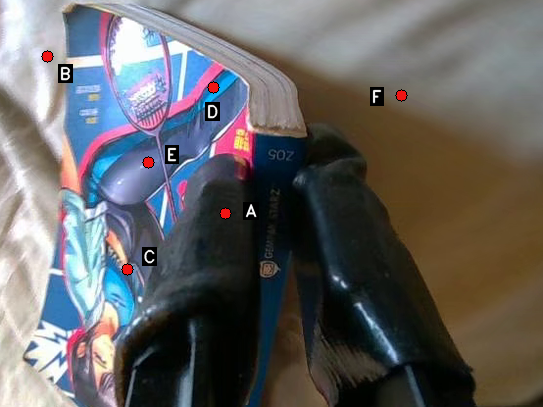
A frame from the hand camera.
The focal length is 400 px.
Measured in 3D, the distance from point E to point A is 121 millimeters.
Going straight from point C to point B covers 130 millimeters.
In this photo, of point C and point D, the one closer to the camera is point D.
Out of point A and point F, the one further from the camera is point F.
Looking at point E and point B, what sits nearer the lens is point E.
